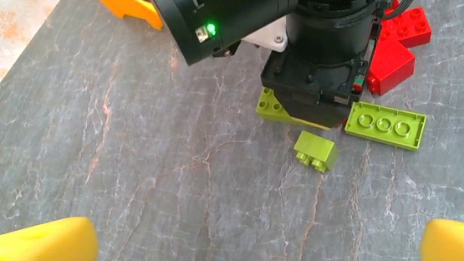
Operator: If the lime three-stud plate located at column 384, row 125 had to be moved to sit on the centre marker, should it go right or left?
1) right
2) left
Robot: 2
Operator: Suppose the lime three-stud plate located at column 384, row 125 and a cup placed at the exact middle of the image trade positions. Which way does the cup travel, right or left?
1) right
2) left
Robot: 1
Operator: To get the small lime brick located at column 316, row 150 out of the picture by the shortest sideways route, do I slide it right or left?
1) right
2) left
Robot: 1
